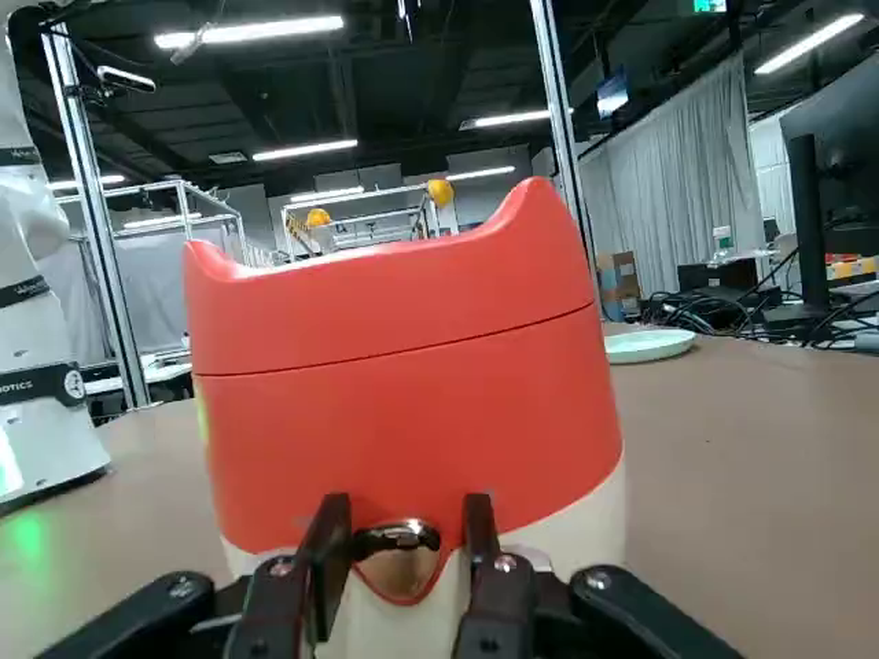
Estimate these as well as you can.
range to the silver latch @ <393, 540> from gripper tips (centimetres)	0.8
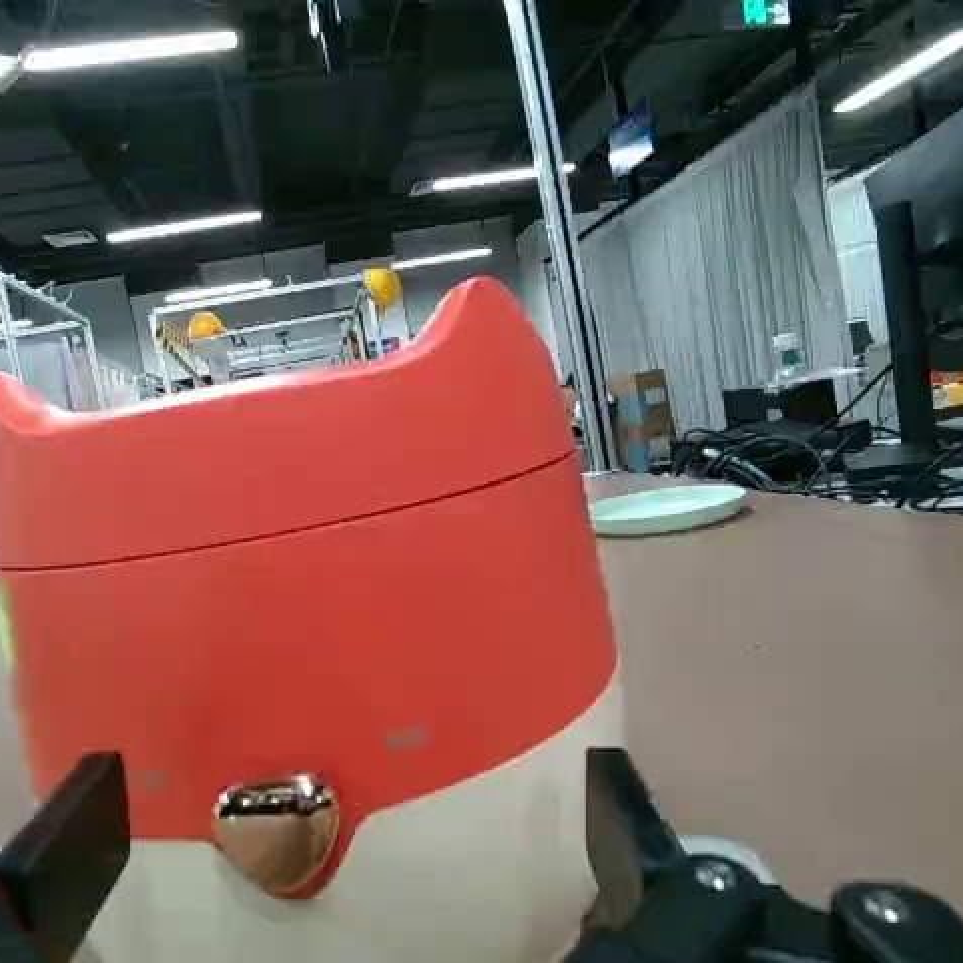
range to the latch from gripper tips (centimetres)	2.3
